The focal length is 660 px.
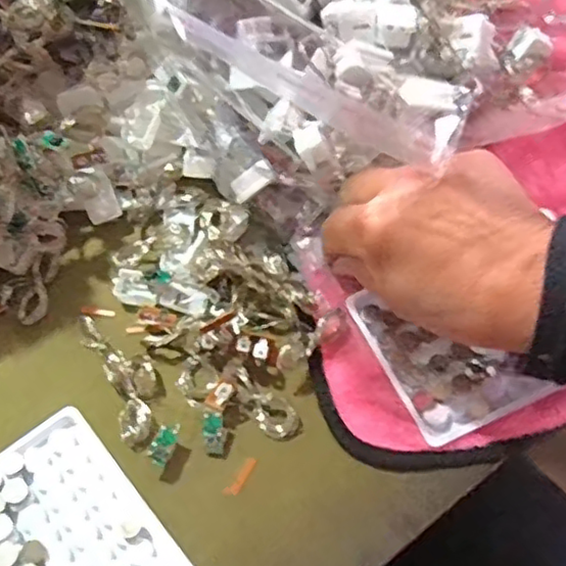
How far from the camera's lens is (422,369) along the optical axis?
36.4 centimetres

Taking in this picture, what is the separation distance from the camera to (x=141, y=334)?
37.5 centimetres

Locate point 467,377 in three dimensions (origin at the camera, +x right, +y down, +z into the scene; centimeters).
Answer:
(9.8, 5.1, 36.3)

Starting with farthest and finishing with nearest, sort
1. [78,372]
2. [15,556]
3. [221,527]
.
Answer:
[78,372] → [221,527] → [15,556]

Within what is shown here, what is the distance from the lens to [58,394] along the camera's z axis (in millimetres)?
355

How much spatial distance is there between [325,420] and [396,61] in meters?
0.20

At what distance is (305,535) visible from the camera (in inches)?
12.91

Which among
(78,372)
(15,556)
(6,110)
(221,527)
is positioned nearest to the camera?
(15,556)

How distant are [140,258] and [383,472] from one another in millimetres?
185

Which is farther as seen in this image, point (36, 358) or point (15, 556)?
point (36, 358)

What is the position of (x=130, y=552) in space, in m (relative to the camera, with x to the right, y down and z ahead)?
(-0.072, 0.128, 0.302)

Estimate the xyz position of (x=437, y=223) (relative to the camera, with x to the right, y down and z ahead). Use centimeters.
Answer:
(6.8, -2.6, 30.2)

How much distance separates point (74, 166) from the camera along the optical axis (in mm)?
395

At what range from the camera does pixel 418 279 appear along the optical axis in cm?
30.3

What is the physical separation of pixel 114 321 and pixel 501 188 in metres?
0.22

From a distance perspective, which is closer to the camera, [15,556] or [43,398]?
[15,556]

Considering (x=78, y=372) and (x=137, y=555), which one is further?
(x=78, y=372)

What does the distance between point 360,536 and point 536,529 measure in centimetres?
16.3

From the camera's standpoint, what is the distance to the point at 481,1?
38.5 centimetres

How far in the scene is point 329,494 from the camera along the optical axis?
33.9 centimetres

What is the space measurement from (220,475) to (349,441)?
71 mm

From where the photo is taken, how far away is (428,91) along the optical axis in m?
0.35

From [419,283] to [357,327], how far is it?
7.7 cm
